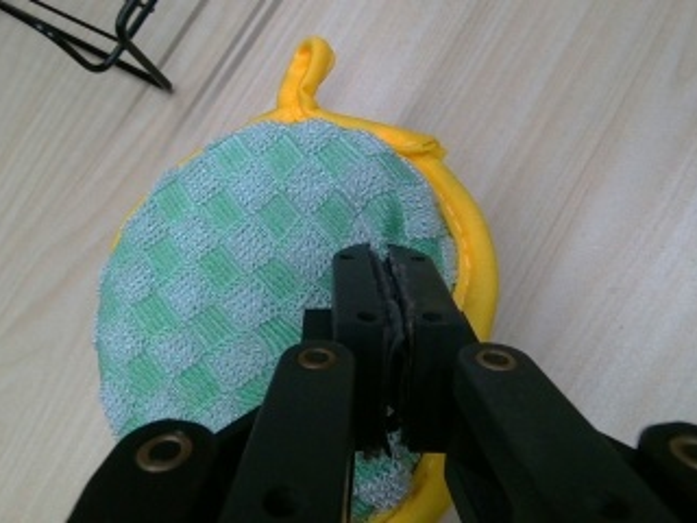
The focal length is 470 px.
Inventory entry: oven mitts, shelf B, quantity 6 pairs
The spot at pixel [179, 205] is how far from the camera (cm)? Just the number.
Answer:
13.7
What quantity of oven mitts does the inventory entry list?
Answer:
The entry lists 6 pairs of oven mitts.
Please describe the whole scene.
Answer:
A round fabric pot holder with a green and grey-blue checked pattern, a yellow border and a hanging loop lies on a pale wood-grain surface. A black gripper with brass-coloured rings at its joints reaches over it from the bottom of the picture. Part of a black wire object shows in the top left corner.
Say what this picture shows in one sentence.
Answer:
A black gripper is positioned over a round green and grey-blue checked pot holder with yellow edging, on a pale wood-grain surface.
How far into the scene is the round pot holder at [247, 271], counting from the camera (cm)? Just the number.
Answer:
12.5
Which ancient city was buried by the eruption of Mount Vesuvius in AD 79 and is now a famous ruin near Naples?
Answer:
The city was Pompeii.
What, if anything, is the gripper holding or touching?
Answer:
Nothing clearly held; its jaws are over a pot holder.
